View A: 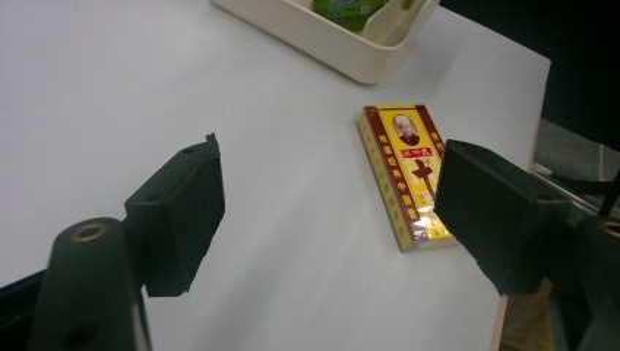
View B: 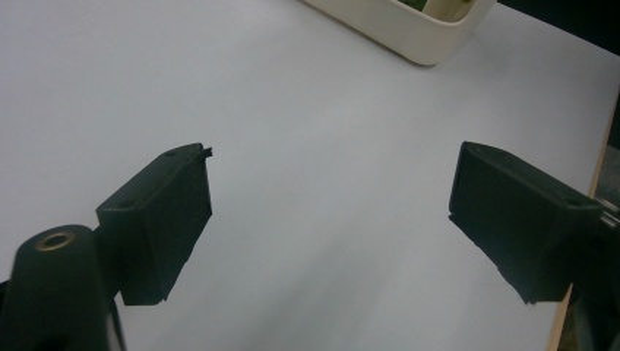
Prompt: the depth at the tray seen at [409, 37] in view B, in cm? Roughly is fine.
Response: The distance between the lens and the tray seen at [409, 37] in view B is 29 centimetres.

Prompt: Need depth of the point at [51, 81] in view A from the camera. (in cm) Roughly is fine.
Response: The point at [51, 81] in view A is at a depth of 25 centimetres.

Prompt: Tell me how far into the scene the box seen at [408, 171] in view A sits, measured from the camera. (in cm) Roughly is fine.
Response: The box seen at [408, 171] in view A lies at roughly 24 centimetres from the camera.

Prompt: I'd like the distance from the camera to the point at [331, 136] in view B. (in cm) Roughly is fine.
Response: Looking through the camera, the point at [331, 136] in view B is about 24 centimetres away.

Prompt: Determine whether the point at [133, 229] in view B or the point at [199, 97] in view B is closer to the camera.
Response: In the depth comparison of the point at [133, 229] in view B and the point at [199, 97] in view B, the closer one is the point at [133, 229] in view B.

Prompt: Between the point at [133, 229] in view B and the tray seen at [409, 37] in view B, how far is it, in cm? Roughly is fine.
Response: Between the tray seen at [409, 37] in view B and the point at [133, 229] in view B, the distance is 30 centimetres.

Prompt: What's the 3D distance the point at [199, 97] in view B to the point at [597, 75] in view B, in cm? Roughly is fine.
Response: Measured in 3D, the distance from the point at [199, 97] in view B to the point at [597, 75] in view B is 42 centimetres.

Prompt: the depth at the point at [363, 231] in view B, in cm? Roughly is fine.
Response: The camera's distance to the point at [363, 231] in view B comes out to 20 centimetres.

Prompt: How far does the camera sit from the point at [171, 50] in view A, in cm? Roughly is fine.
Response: The camera's distance to the point at [171, 50] in view A comes out to 29 centimetres.

